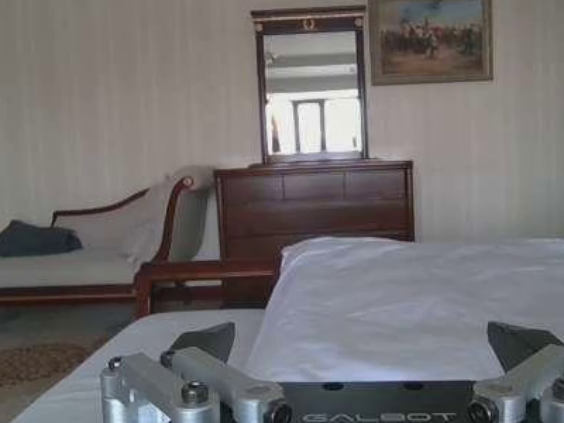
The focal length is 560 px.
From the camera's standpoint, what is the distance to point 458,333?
784 millimetres

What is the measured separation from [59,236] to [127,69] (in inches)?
45.87

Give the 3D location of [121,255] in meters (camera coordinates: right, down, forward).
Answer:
(-0.911, 0.255, 3.286)

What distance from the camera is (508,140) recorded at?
3576 millimetres

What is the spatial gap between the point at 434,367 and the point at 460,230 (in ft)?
10.357

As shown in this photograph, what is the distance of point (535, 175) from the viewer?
11.735 feet

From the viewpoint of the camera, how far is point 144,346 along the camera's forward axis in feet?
4.516

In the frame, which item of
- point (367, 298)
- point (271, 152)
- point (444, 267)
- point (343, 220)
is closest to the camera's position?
point (367, 298)

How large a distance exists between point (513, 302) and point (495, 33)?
307.4cm

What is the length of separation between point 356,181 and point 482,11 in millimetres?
1457

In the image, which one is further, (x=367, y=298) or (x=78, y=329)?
(x=78, y=329)

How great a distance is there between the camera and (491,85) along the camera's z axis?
355.7 centimetres

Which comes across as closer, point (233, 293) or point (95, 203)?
point (233, 293)

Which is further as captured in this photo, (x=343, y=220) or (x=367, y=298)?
(x=343, y=220)

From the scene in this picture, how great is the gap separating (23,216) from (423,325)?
3.656 meters

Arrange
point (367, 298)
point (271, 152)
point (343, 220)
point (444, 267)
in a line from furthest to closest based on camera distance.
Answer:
1. point (271, 152)
2. point (343, 220)
3. point (444, 267)
4. point (367, 298)

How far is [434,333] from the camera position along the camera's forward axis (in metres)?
0.793

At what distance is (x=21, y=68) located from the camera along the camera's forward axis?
3.845 m

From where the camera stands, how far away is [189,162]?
378.3 cm

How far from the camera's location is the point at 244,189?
10.790 feet

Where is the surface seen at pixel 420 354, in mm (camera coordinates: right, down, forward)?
(181, 186, 711)

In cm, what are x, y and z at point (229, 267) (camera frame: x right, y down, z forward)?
(-16.4, 17.7, 178.9)

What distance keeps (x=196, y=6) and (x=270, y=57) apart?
59.3 centimetres
